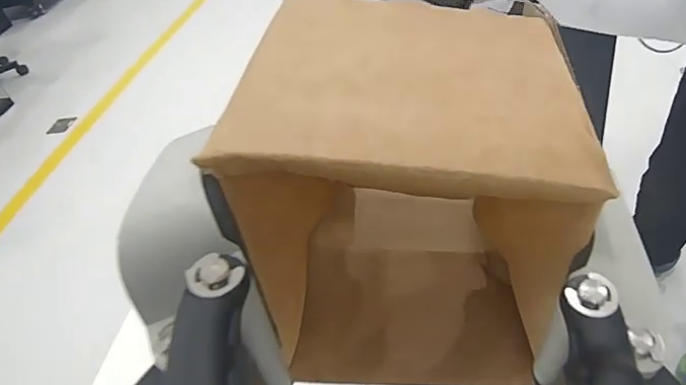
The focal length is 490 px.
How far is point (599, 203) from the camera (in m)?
0.095
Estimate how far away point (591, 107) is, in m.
1.236
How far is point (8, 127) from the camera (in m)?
2.380
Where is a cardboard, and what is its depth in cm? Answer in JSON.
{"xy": [410, 165], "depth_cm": 9.3}
